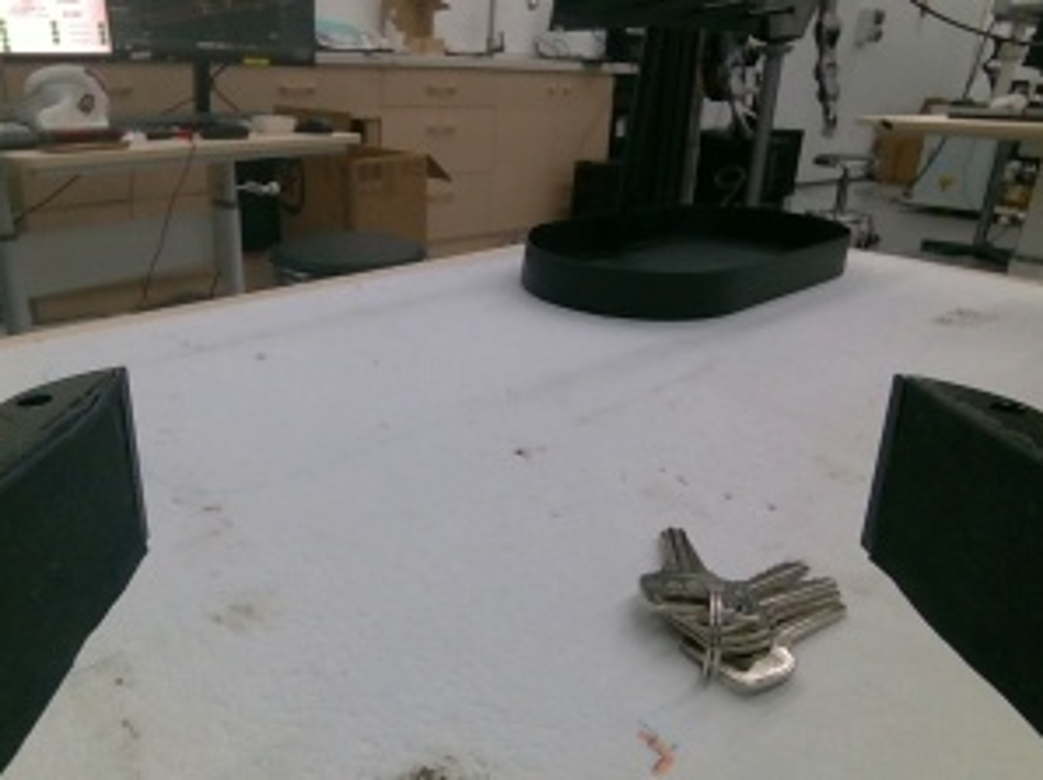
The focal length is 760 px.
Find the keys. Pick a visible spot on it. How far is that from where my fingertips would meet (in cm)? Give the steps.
Where the fingertips would meet: at (491, 410), depth: about 11.4 cm
Keys: at (740, 617), depth: about 19.6 cm
Ahead = object depth - fingertip depth = 19.6 - 11.4 = 8.2 cm
Right of the fingertips: about 7.2 cm
Down from the fingertips: about 5.9 cm
Straight-line distance = sqrt(ahead^2 + right^2 + down^2) = sqrt(8.2^2 + 7.2^2 + 5.9^2) = 12.4 cm
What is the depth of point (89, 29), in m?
1.633
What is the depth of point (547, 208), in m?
3.350
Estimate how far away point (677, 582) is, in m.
0.206
